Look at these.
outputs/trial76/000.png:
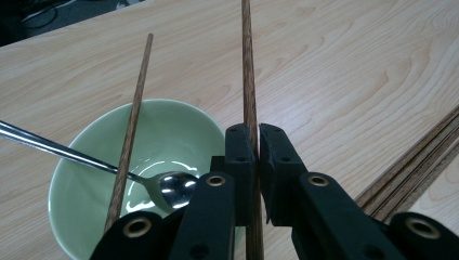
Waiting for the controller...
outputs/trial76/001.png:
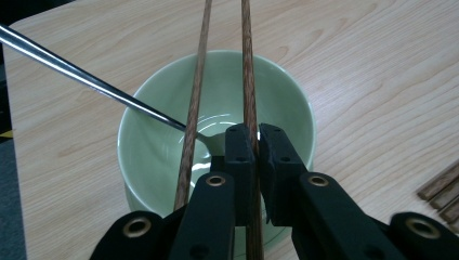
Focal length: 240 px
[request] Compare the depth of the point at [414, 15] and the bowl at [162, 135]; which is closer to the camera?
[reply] bowl at [162, 135]
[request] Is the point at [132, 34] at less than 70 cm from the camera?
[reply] Yes.
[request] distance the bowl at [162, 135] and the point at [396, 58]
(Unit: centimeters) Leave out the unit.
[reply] 25.0
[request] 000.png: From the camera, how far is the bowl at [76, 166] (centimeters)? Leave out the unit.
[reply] 16.6
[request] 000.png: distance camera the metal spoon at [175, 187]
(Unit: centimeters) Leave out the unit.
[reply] 18.0
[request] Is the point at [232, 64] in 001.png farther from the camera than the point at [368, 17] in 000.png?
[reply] No.
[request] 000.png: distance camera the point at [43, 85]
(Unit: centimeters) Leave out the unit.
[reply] 28.6
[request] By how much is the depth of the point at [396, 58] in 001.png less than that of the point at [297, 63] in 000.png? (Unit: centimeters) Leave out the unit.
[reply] 6.6
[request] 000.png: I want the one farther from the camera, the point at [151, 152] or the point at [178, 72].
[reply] point at [178, 72]
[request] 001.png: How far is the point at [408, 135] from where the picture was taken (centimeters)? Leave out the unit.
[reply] 20.5
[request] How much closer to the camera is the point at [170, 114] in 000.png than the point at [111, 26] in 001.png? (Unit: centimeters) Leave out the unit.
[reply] 10.5
